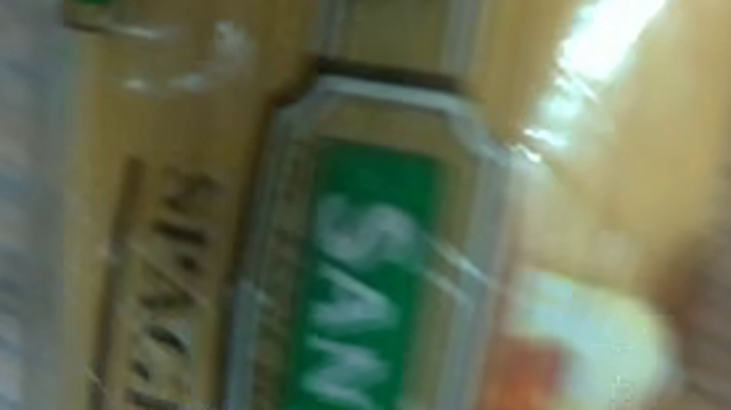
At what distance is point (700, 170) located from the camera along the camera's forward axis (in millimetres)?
133

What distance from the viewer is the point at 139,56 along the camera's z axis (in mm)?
117

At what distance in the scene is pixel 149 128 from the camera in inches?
4.68

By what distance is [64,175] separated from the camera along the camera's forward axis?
12.0cm

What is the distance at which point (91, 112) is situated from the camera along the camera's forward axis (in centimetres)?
11.9

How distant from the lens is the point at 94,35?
117 millimetres

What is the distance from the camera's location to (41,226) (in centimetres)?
12.1

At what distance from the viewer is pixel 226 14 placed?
117 mm
